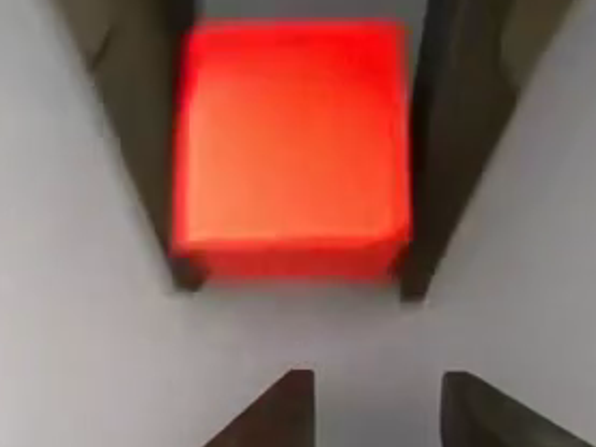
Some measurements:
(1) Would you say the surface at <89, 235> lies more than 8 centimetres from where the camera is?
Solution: yes
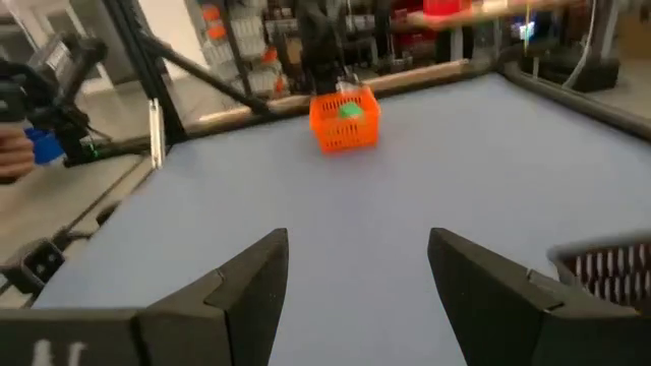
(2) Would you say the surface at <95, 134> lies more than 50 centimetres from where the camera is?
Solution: yes
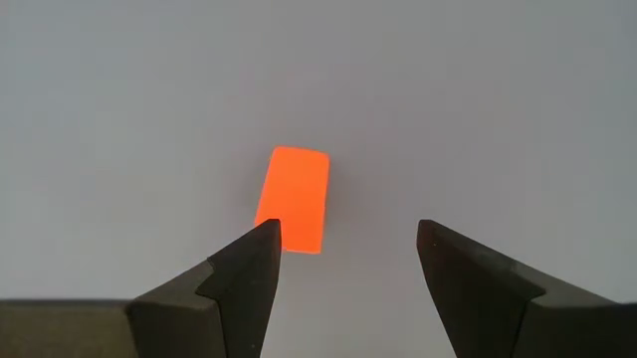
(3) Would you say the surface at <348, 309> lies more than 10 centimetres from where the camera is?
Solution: yes
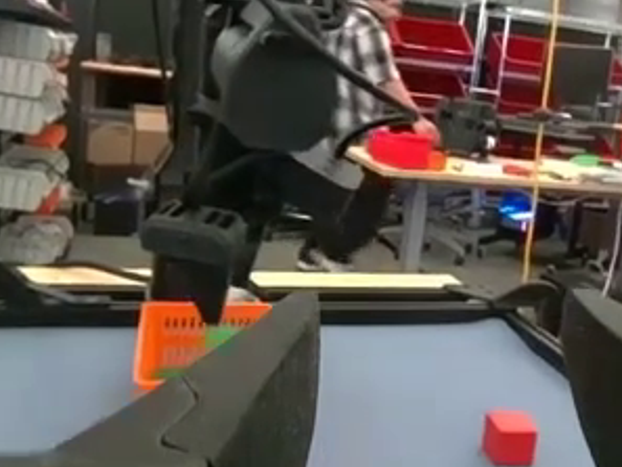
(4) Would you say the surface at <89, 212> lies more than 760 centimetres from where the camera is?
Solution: no
